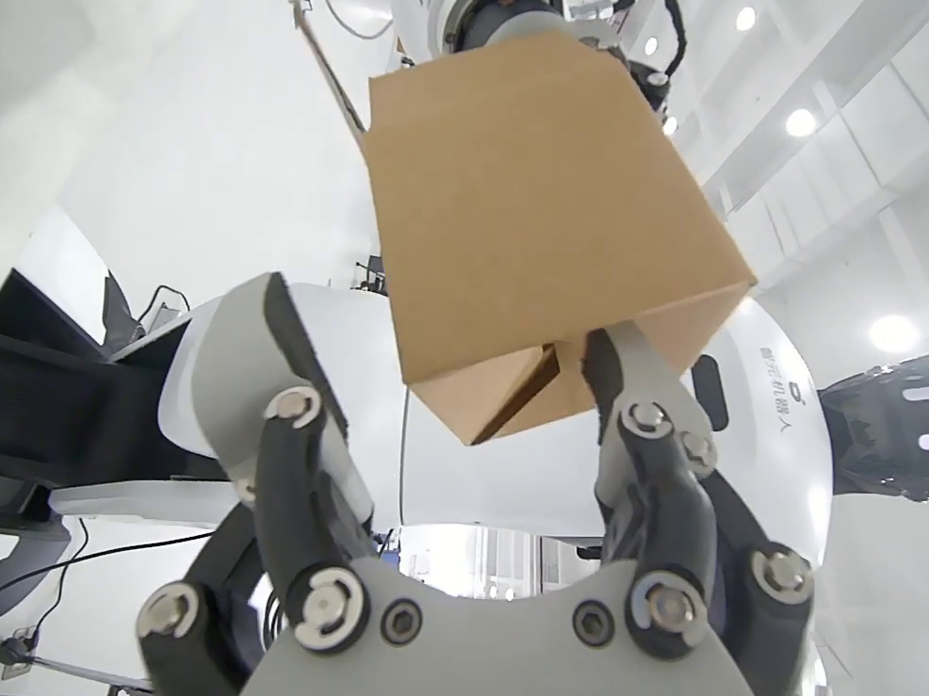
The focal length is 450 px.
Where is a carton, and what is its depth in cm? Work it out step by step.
Location: (530, 205)
Edges: (386, 273), (691, 173)
Apparent size = √((691 - 386)² + (273 - 173)²) = 321 px
Physical size ≈ 8.4 cm
Depth = focal length × physical size / apparent size = 450 × 8.4 / 321 = 11.8 cm
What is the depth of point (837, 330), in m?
4.407
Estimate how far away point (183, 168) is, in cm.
161.9
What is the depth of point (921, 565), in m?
3.396
